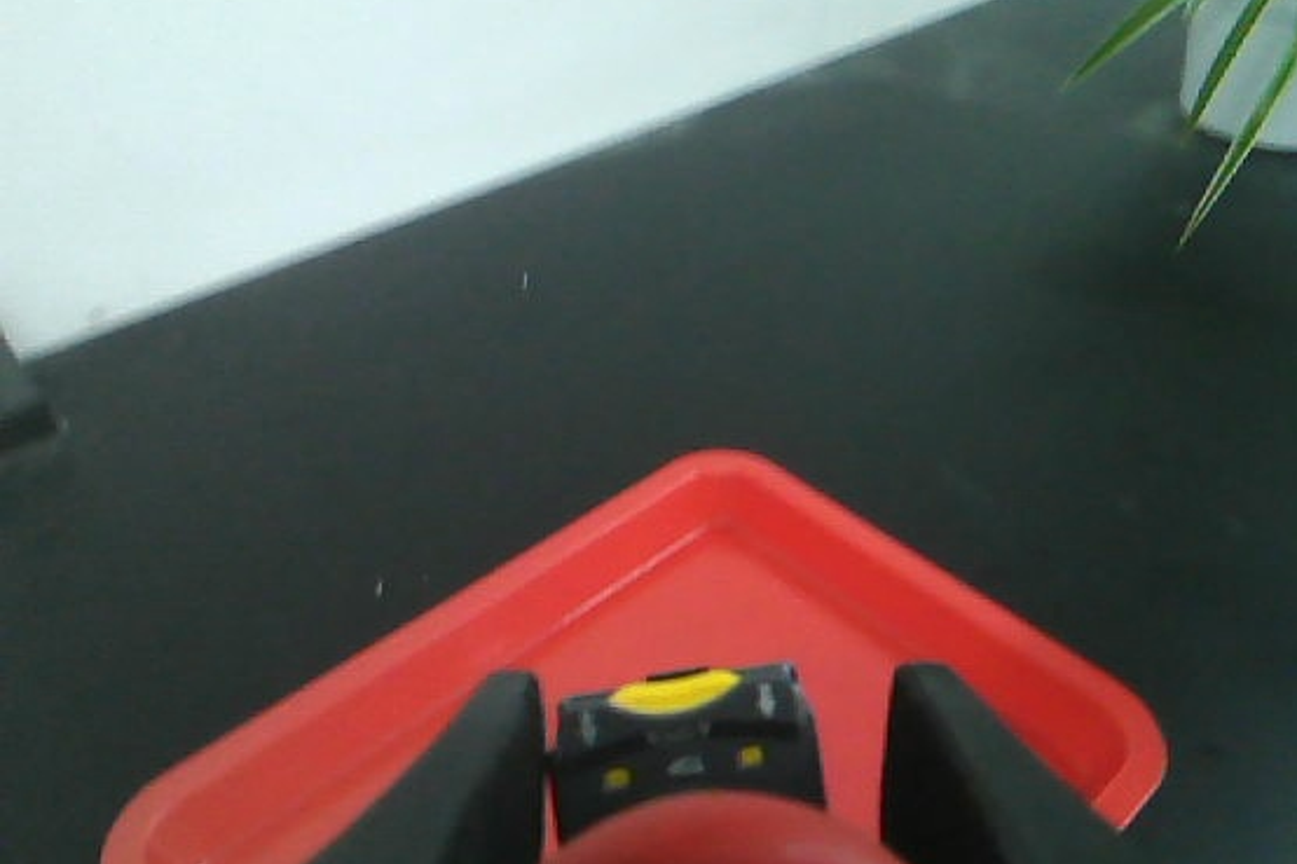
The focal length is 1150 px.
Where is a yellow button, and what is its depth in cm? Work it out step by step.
Pixel: (684, 694)
Opposite edges: (615, 705), (735, 684)
Span in pixels = sqrt((735 - 615)^2 + (705 - 684)^2) = 122 px
Real span ≈ 1.3 cm
Distance from the camera = focal length * real span / span in pixels = 1150 * 1.3 / 122 = 12.3 cm
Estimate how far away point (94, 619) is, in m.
0.563
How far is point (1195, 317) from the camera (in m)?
0.718
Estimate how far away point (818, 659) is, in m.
0.525
